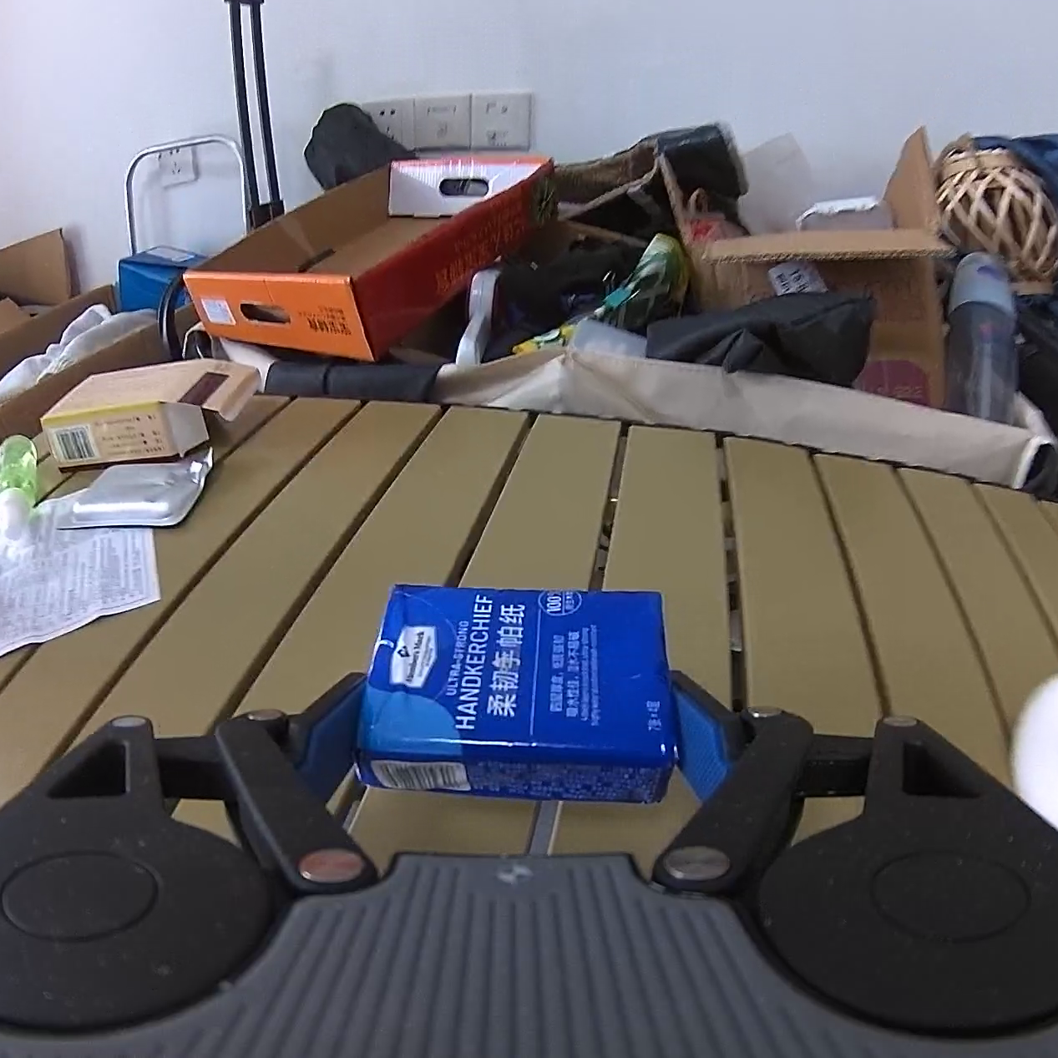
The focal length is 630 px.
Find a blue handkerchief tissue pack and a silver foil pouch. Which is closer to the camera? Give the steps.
Blue handkerchief tissue pack: at (518, 694), depth ~ 13.1 cm
Silver foil pouch: at (138, 498), depth ~ 30.8 cm
Comparison: 13.1 < 30.8
Answer: blue handkerchief tissue pack
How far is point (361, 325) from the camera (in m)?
0.430
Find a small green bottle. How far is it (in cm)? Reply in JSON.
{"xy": [15, 478], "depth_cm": 30.7}
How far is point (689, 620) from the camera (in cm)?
24.9
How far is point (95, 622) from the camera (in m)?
0.243
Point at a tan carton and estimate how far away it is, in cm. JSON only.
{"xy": [138, 420], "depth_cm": 34.2}
